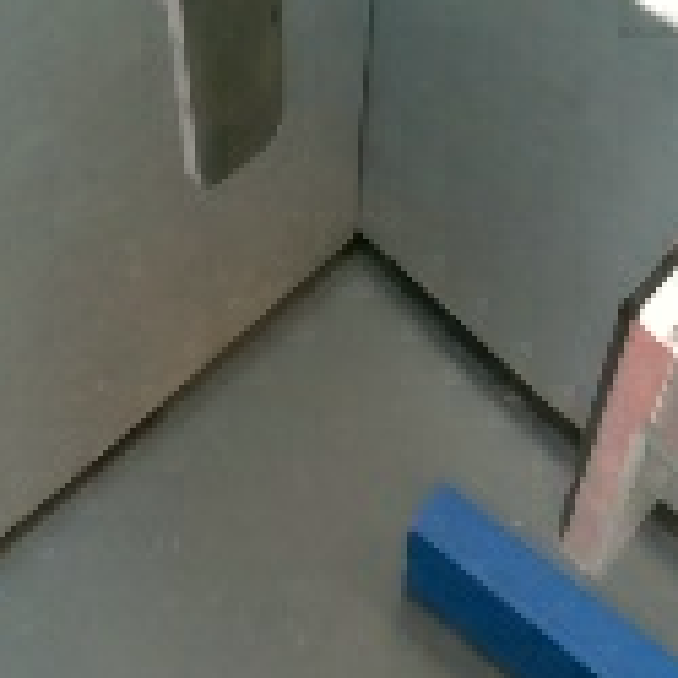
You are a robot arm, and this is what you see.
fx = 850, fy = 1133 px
<question>Any idea how far the point at (621, 192) is from the point at (517, 431), in cm? Round it.</question>
<answer>Around 8 centimeters.</answer>
<question>Does the point at (517, 431) fall at a range of less than 50 centimeters from the camera?</question>
<answer>Yes.</answer>
<question>How far off is the point at (621, 192) from whoever took this picture, in cm? Round it.</question>
<answer>Around 36 centimeters.</answer>
<question>How far is the point at (425, 143) away from the point at (84, 214), in cm? Round it.</question>
<answer>Around 16 centimeters.</answer>
<question>Find the distance between the point at (84, 214) and the camera. (in cm) Round it.</question>
<answer>Around 35 centimeters.</answer>
<question>how far the point at (555, 29) from the point at (528, 279)
(in cm) Round it.</question>
<answer>Around 8 centimeters.</answer>
<question>For my depth test, please say which of the point at (577, 604) and the point at (425, 143) is the farther object.</question>
<answer>The point at (425, 143).</answer>
<question>For this image, determine the depth of the point at (555, 29). (in cm) Round it.</question>
<answer>Around 38 centimeters.</answer>
